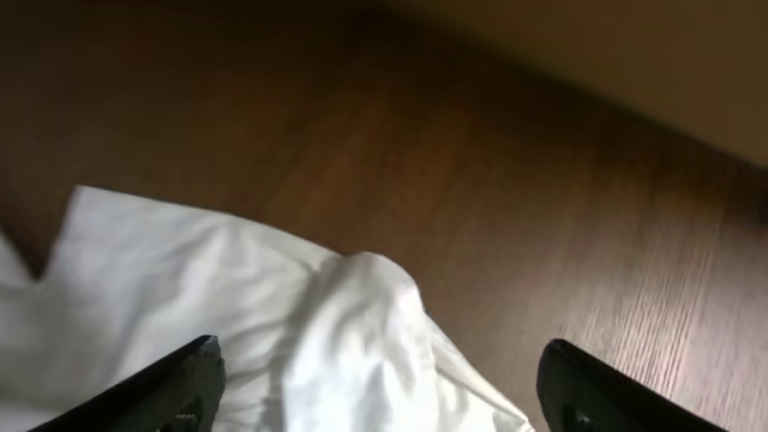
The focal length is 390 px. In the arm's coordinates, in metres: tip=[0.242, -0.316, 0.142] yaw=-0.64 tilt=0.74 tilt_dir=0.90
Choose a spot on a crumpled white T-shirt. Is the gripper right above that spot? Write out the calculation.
Crumpled white T-shirt: pixel (240, 288)
Spot straight below the gripper: (374, 347)
Error right in the picture ≈ -0.086 m
Error up in the picture ≈ 0.035 m
Picture right, in the arm's axes = (cos(yaw), sin(yaw)) = (cos(-0.64), sin(-0.64)) = (0.802, -0.597)
Picture up, in the arm's axes = (-sin(yaw), cos(yaw)) = (0.597, 0.802)
Move = error right * picture right + error up * picture up = -0.086 * (0.802, -0.597) + 0.035 * (0.597, 0.802) = (-0.048, 0.079) m
Target = tip + move = (0.242, -0.316) + (-0.048, 0.079) = (0.194, -0.237) m
Length of the move = sqrt((-0.048)^2 + 0.079^2) = 0.092 m
Lined up (within 0.02 m)? 0.092 >= 0.02, so no
